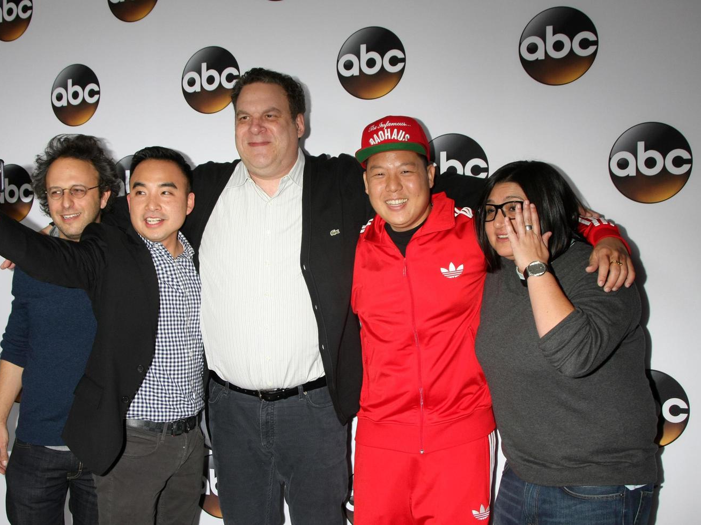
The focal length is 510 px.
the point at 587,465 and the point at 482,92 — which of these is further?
the point at 482,92

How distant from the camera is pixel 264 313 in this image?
1660mm

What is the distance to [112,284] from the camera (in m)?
1.53

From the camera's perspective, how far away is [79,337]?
1709mm

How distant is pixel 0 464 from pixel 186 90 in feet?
5.52

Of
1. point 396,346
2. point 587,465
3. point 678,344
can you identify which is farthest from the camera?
point 678,344

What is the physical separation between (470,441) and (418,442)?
15 cm

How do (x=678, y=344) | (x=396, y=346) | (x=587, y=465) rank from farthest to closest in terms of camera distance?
(x=678, y=344), (x=396, y=346), (x=587, y=465)

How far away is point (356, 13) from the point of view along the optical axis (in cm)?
203

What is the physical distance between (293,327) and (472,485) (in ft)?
2.33

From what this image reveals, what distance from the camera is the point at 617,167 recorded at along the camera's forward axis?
1839 mm

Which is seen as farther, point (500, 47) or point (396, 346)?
point (500, 47)

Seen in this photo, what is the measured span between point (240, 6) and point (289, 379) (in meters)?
1.56

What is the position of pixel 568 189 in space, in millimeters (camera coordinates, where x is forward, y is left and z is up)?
(1375, -577, 193)

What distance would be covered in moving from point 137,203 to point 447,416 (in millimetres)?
1166

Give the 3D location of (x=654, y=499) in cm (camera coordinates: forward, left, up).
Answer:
(189, -110, -86)

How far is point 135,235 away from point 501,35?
1480 millimetres

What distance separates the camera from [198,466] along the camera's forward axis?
67.0 inches

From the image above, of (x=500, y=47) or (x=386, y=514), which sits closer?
(x=386, y=514)

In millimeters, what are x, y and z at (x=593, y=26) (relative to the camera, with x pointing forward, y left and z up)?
(1822, -854, 830)

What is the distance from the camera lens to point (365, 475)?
61.6 inches

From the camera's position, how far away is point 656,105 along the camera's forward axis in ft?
5.88

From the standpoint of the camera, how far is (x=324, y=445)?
169 cm
